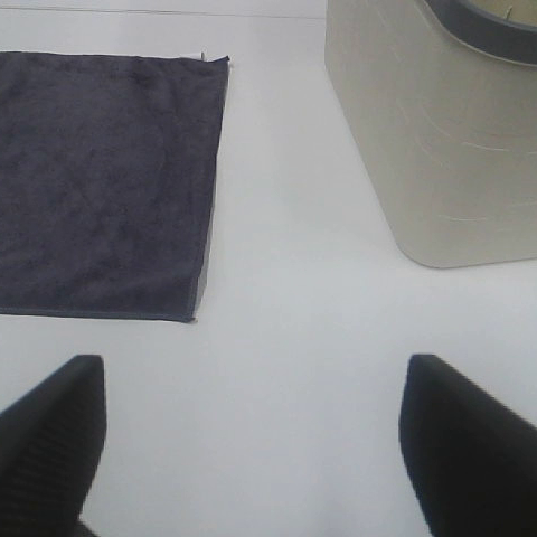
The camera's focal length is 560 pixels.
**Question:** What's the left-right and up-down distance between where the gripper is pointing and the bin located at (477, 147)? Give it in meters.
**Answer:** 0.139 meters right, 0.009 meters up

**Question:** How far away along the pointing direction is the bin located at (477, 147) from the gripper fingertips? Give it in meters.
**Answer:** 0.233 meters

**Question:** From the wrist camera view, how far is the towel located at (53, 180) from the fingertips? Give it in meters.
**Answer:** 0.432 meters

